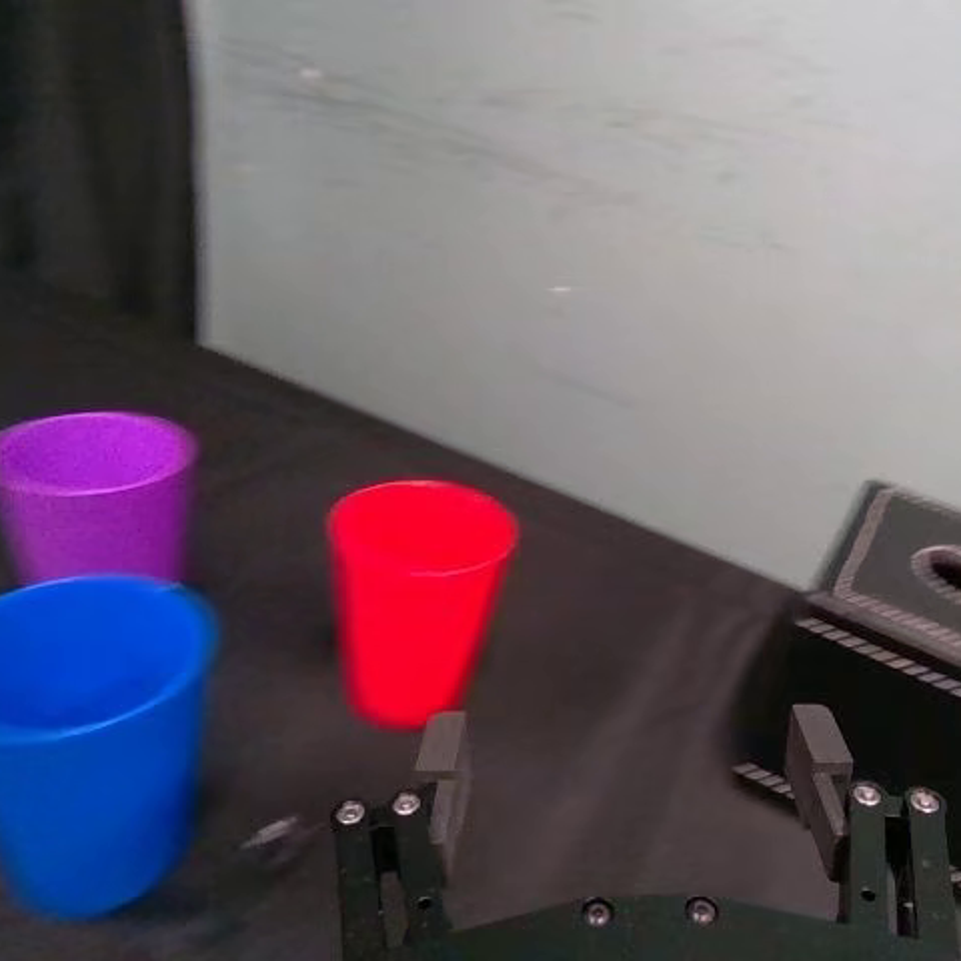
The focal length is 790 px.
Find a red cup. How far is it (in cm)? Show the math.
Location: (415, 595)
Endpoints: (337, 612), (497, 595)
Size in pixels = √((497 - 337)² + (612 - 595)²) = 161 px
True size ≈ 5.9 cm
Distance from the camera = focal length · true size / size in pixels = 790 · 5.9 / 161 = 29.0 cm
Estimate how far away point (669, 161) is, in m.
0.689
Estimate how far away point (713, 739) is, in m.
0.340
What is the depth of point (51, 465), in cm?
30.8
